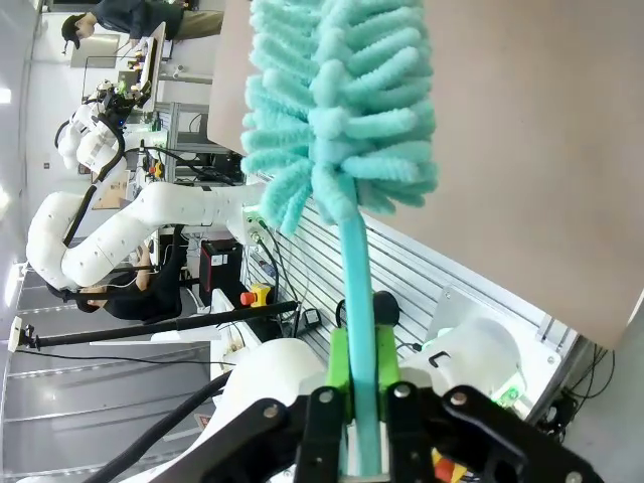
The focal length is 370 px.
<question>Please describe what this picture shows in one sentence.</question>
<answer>A black gripper with green fingertips holds a teal fluffy duster beside a brown tabletop, with white robot arms and people in the background of a sideways view of a workspace.</answer>
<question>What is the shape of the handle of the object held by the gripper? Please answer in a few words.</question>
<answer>Long and slender</answer>
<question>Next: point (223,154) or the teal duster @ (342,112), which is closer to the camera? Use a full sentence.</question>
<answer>Measured from the camera, the closer of point (223,154) and the teal duster @ (342,112) is the teal duster @ (342,112).</answer>
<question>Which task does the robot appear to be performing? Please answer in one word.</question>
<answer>Dusting</answer>
